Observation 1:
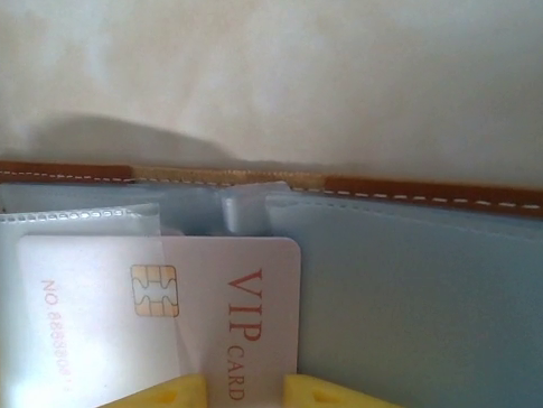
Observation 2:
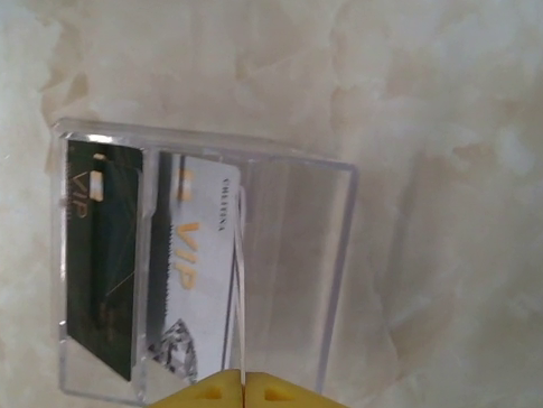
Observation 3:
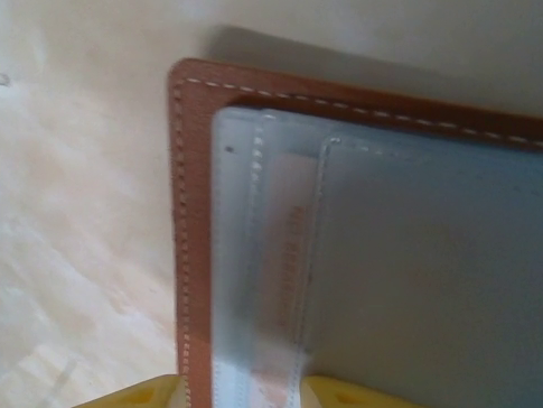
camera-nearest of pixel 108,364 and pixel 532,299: pixel 532,299
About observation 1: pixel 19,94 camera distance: 106 mm
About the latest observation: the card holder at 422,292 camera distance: 71 mm
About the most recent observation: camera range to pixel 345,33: 68 mm
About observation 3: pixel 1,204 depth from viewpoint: 127 mm
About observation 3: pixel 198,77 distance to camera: 75 mm
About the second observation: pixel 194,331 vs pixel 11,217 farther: pixel 11,217
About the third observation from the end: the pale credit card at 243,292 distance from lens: 83 mm
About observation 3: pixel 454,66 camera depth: 64 mm
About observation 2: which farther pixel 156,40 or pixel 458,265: pixel 458,265
